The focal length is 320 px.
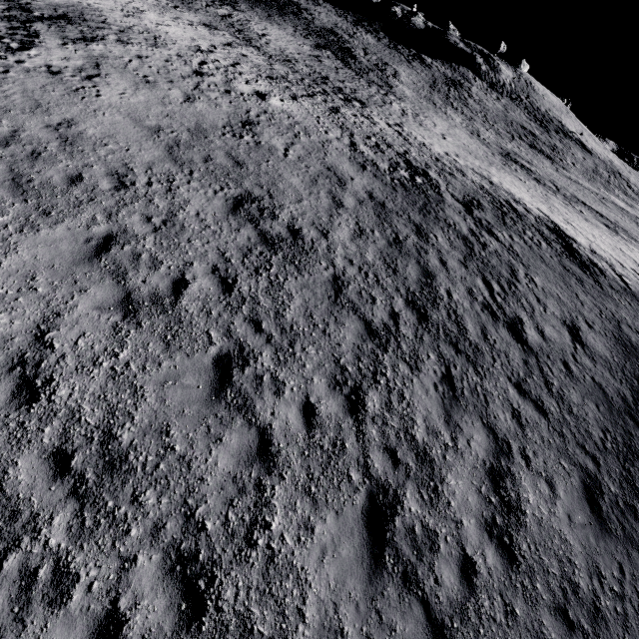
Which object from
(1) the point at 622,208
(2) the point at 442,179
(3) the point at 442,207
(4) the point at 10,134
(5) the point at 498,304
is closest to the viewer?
(4) the point at 10,134

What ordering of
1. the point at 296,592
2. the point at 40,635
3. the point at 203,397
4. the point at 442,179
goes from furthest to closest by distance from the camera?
the point at 442,179 > the point at 203,397 > the point at 296,592 > the point at 40,635

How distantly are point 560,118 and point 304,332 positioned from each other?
88.0 metres

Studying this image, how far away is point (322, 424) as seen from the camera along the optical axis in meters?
6.66

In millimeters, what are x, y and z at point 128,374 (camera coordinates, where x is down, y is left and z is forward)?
(1026, 3542, 5918)

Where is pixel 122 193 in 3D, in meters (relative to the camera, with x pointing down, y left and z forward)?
(-3.34, 5.22, 8.46)

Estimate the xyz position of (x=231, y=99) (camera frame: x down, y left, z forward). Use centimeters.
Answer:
(-1027, 412, 1490)

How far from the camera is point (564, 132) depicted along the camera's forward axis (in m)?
61.3

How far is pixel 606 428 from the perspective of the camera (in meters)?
9.27

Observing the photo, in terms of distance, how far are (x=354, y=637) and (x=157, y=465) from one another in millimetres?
4057

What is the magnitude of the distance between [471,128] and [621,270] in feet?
103

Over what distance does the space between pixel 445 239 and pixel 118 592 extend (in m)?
13.9

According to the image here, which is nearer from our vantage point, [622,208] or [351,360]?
[351,360]

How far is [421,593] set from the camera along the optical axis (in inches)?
216

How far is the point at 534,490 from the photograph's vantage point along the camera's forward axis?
7352 mm

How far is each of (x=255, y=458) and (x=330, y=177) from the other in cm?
1142

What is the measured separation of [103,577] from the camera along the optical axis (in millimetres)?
4344

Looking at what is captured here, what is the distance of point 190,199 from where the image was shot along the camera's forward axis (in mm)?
9289

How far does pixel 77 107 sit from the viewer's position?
32.7ft

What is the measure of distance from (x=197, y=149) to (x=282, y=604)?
12.6 m

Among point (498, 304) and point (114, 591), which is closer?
point (114, 591)

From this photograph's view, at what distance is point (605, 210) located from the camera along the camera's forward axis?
1403 inches

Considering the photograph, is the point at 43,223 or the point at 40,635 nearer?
the point at 40,635
